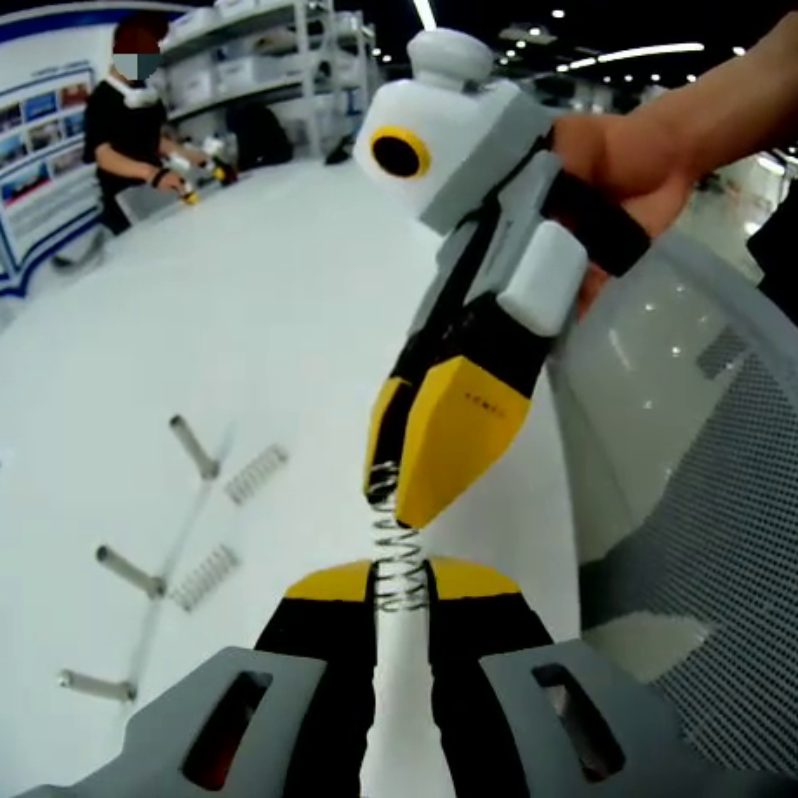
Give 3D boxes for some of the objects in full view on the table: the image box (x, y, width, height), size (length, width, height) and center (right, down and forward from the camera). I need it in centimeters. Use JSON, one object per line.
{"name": "metal pin", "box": [96, 544, 69, 56], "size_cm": [1.5, 0.9, 5.6], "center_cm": [-15.1, 10.4, 15.5]}
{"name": "metal pin", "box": [169, 414, 52, 66], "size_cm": [1.3, 1.1, 5.4], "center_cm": [-13.6, 3.7, 22.1]}

